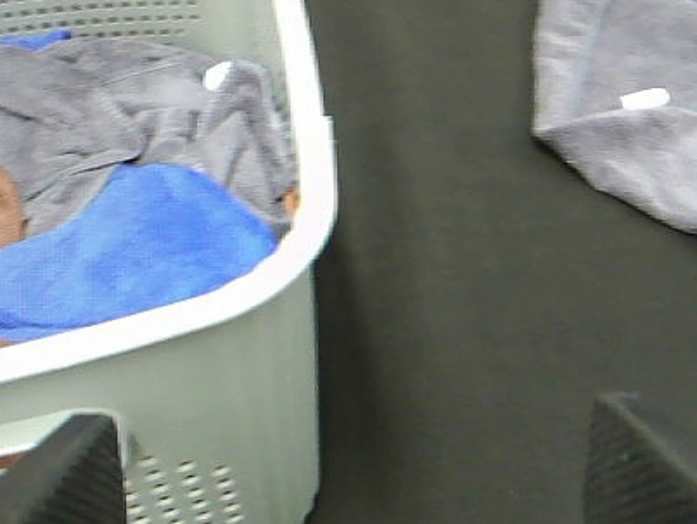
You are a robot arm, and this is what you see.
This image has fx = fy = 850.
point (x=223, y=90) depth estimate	48.9 cm.
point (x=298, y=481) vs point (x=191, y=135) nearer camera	Point (x=298, y=481).
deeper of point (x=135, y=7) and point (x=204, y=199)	Point (x=135, y=7).
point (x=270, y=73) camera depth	46.4 cm.
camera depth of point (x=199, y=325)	21.4 cm.
